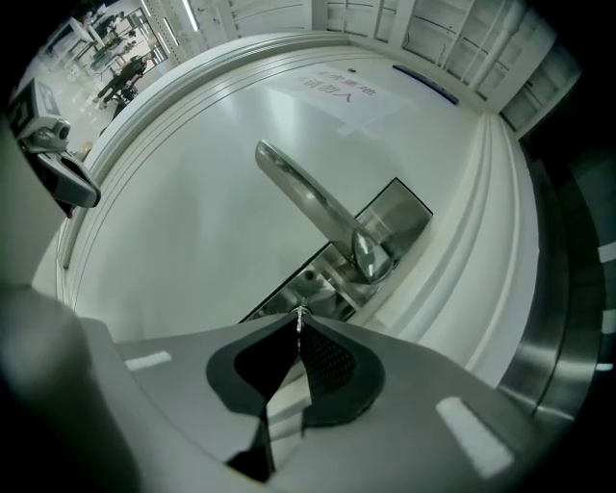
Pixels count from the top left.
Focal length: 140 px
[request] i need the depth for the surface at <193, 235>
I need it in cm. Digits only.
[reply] 16.2
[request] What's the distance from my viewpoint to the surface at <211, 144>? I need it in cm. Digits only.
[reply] 20.1
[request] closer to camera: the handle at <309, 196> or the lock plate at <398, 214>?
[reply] handle
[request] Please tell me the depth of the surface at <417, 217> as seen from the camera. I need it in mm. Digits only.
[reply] 156
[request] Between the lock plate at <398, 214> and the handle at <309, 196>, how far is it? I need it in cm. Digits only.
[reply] 12.8
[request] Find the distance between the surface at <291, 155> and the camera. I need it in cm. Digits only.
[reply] 18.5
